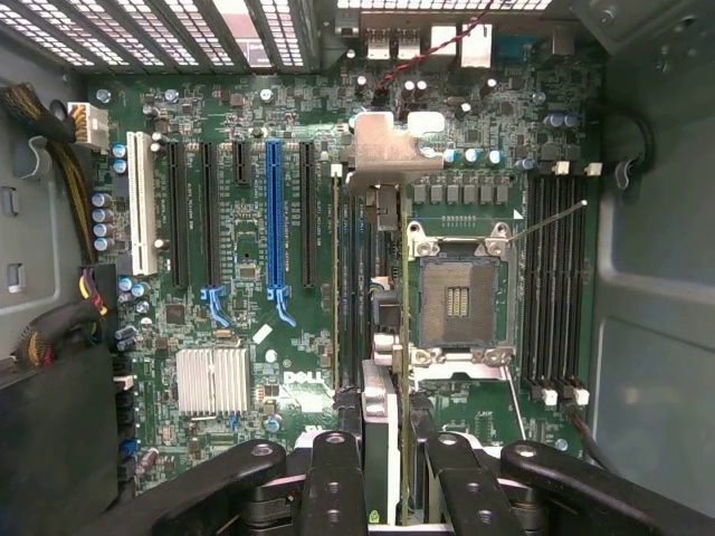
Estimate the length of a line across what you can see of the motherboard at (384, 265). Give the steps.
Actual size ≈ 30.6 cm
Opposite edges: (120, 284), (595, 251)
Size in pixels = √((595 − 120)² + (284 − 251)²) = 476 px
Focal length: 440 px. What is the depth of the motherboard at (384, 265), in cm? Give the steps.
Distance from the camera = focal length × actual size ÷ size in pixels = 440 × 30.6 ÷ 476 = 28.3 cm
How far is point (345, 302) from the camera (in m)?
0.282
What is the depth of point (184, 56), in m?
0.243
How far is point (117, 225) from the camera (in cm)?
27.6
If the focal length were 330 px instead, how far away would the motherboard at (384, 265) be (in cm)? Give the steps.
Distance from the camera = focal length × actual size ÷ size in pixels = 330 × 30.6 ÷ 476 = 21.2 cm
